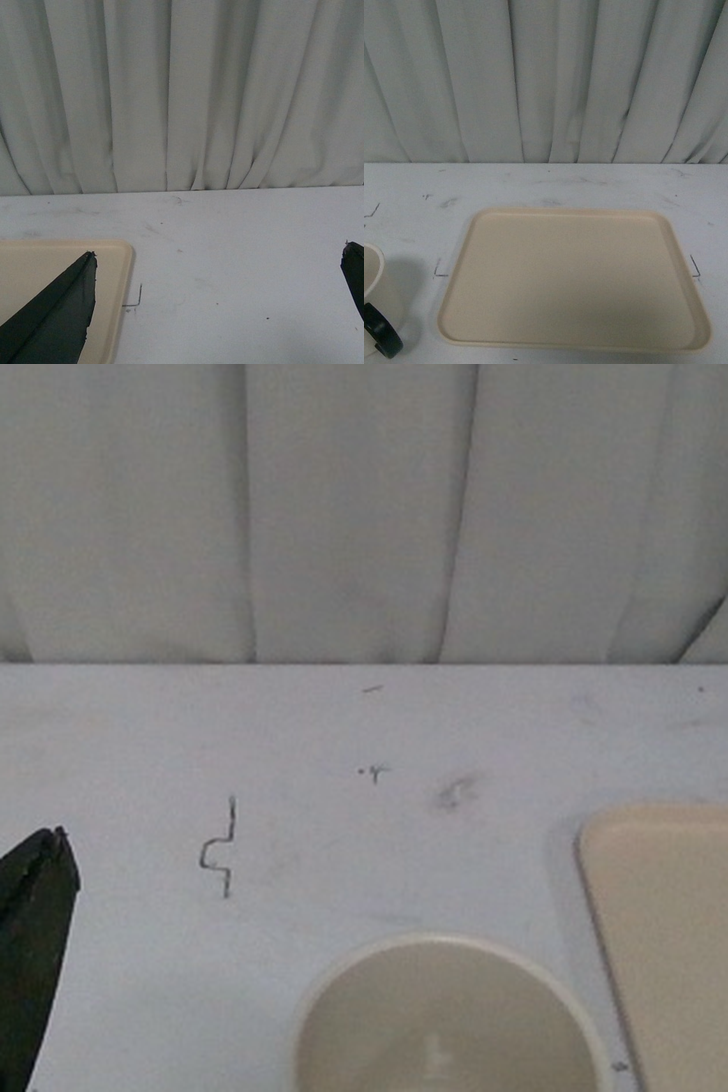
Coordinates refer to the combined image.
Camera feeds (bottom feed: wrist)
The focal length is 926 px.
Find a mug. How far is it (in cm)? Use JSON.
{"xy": [447, 1068], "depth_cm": 33.6}
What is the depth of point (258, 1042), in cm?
36.9
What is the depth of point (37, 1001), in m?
0.091
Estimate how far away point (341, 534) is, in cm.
52.8
